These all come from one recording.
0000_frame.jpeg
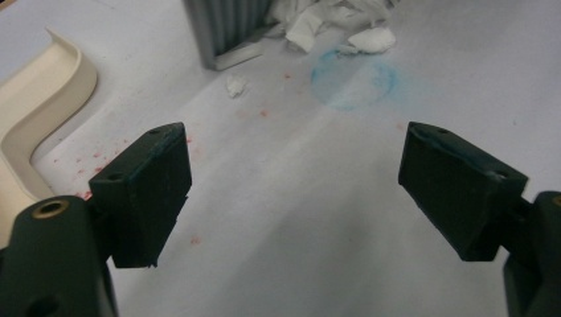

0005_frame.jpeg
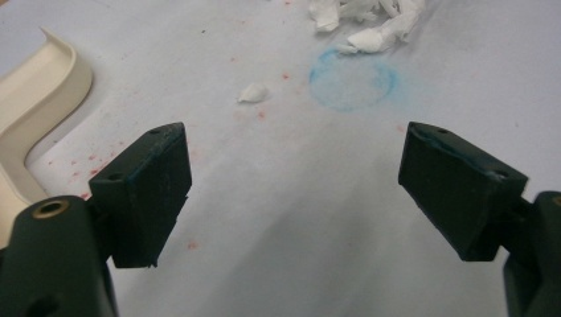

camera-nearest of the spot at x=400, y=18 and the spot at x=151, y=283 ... the spot at x=151, y=283
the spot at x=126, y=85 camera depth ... 0.196 meters
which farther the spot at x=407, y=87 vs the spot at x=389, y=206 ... the spot at x=407, y=87
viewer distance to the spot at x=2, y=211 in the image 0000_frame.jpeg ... 0.139 meters
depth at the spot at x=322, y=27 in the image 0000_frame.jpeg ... 0.185 meters
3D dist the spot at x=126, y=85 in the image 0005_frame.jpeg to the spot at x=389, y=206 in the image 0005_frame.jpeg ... 0.183 meters
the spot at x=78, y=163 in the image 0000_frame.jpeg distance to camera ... 0.170 meters
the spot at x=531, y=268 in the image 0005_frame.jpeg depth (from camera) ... 0.058 meters
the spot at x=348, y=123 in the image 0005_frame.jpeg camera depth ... 0.143 meters
